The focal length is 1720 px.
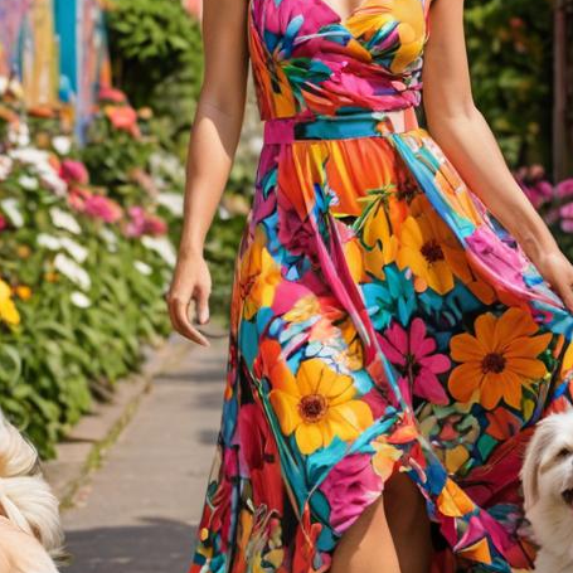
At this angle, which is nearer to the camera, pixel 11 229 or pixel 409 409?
pixel 409 409

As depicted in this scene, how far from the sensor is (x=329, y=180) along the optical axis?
3.74m

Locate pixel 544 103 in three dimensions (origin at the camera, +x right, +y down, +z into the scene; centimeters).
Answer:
(246, -174, 1643)

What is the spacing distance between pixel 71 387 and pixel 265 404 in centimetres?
466

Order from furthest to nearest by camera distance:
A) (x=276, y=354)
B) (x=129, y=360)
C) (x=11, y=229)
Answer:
1. (x=129, y=360)
2. (x=11, y=229)
3. (x=276, y=354)

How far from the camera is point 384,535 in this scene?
3596mm

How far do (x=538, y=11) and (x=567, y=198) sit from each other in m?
5.52

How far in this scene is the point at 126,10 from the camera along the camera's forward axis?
17473 millimetres

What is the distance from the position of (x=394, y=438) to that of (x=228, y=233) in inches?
600

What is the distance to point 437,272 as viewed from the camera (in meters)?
3.78

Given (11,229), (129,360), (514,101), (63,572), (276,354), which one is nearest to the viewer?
(276,354)

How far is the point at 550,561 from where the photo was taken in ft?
12.0

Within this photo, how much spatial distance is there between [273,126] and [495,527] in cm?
102

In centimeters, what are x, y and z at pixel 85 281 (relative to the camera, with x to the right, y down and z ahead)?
(-101, -3, 862)

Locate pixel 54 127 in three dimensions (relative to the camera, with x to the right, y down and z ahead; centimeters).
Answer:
(-132, -91, 977)

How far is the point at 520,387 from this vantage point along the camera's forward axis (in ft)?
12.5

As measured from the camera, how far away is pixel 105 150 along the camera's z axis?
12.5 meters

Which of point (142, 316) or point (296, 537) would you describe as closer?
point (296, 537)

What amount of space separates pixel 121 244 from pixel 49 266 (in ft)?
8.07

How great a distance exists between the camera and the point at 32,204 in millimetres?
8749

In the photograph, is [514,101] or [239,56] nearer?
[239,56]

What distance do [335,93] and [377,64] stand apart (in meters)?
0.11

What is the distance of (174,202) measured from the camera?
1349cm
